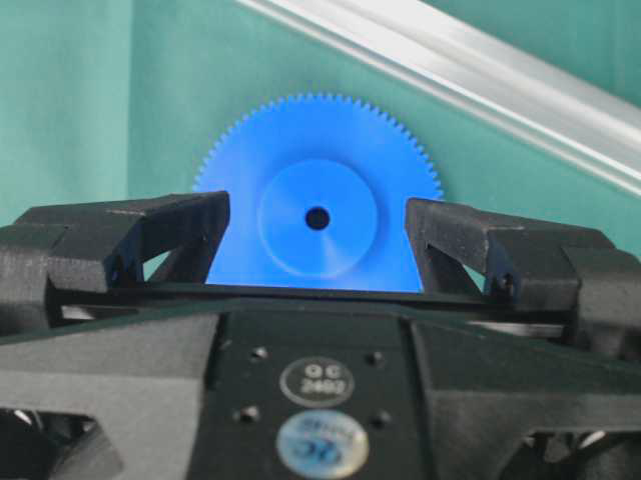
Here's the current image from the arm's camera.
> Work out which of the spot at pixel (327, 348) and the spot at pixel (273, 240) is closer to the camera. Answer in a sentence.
The spot at pixel (327, 348) is closer.
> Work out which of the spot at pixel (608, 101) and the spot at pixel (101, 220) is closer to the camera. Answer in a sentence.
The spot at pixel (101, 220) is closer.
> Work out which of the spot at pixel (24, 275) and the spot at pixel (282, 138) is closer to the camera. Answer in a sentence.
The spot at pixel (24, 275) is closer.
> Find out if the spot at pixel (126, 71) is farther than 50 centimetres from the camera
nope
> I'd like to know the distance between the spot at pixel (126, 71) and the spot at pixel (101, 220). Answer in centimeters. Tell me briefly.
Around 20.4 centimetres, point to point.
